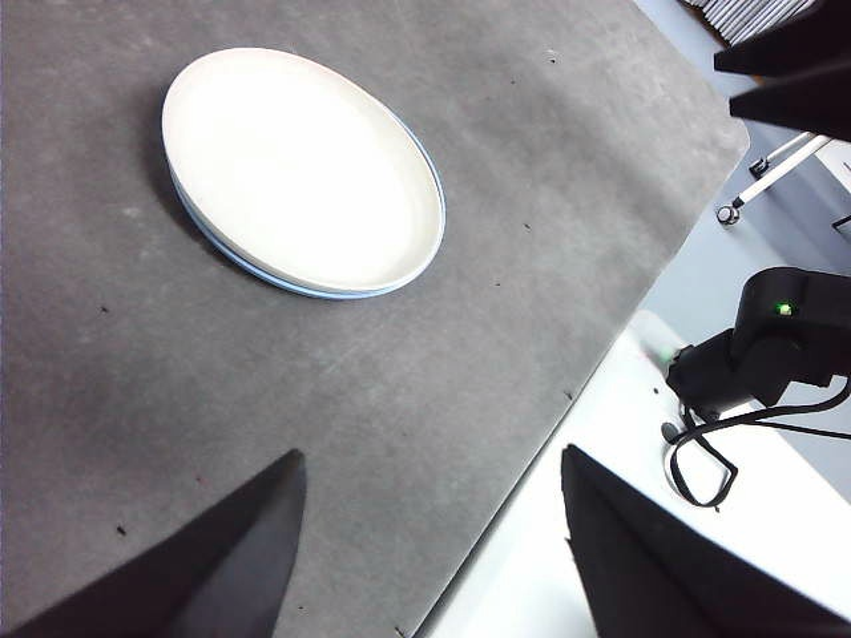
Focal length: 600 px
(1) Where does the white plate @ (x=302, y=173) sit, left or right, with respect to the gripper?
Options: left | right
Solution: left
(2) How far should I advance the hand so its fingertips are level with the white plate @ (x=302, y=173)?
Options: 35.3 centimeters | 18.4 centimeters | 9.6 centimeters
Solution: 35.3 centimeters
